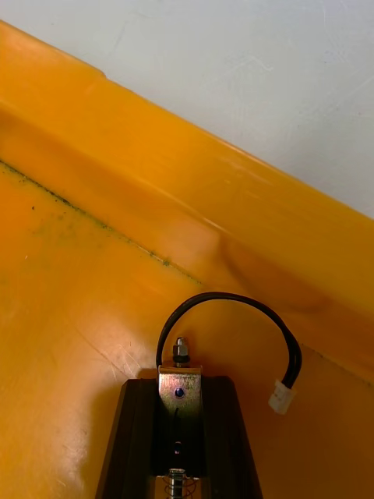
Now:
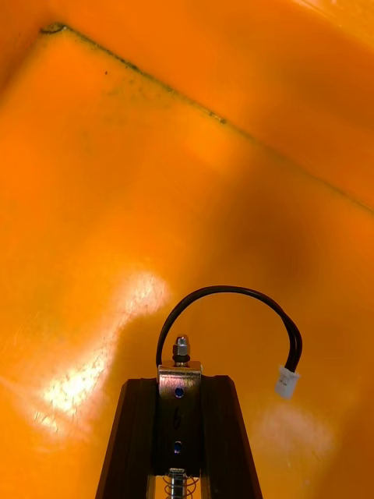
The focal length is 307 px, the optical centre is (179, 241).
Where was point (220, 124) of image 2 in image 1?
[163, 266]
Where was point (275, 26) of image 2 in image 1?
[169, 217]
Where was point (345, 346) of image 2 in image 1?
out of view
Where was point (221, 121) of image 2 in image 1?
[164, 263]
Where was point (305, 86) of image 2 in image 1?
[233, 271]
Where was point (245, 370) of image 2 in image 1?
out of view
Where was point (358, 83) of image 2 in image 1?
[295, 293]
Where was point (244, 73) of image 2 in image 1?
[163, 239]
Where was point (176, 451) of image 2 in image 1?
moved
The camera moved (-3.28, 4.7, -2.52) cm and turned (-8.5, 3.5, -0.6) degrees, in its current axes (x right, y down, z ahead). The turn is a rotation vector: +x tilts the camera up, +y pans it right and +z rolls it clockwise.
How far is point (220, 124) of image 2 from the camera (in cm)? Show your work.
In image 1: (163, 266)
Lens distortion: small
Without the rotation = (163, 266) rotated by (8.5, -3.5, 0.6) degrees = (144, 220)
Parallax in y = 220 - 124 = 96 px
Pixels from centre = 220 - 241 = -21 px
Depth = (focal length * move down - pixels from centre * move ahead) / parallax = (307 * 4.7 - (-21) * (-2.52)) / 96 = (1442.9 - 52.92) / 96 = 1389.98 / 96 = 14.5 cm
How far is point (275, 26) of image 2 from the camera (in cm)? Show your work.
In image 1: (169, 217)
Lens distortion: too large to triangulate
Estimated depth: about 8.6 cm
